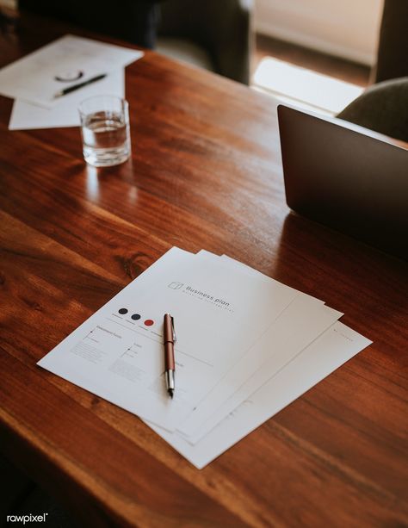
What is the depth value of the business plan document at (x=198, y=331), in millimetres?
Maybe 1223 millimetres.
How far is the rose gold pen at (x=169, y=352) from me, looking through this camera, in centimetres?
Close to 117.9 centimetres.
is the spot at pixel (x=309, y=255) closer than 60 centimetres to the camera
No.
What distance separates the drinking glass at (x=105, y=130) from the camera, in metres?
Roughly 1.549 metres from the viewpoint.
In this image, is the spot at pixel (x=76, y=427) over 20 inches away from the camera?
Yes.
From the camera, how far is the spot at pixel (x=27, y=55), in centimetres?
I'd say 190.2 centimetres.
